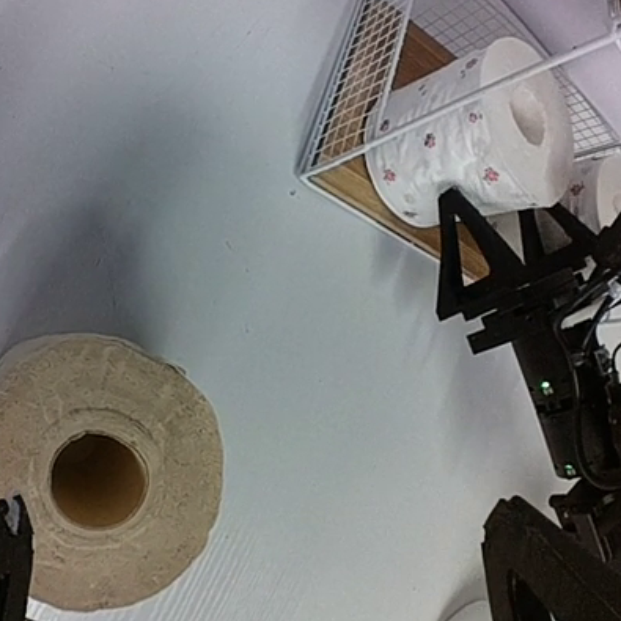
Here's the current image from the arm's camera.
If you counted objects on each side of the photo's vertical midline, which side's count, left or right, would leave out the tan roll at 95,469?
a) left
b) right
b
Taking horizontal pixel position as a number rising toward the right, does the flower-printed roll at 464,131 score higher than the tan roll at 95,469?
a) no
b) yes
b
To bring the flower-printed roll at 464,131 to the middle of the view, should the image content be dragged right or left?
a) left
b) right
a
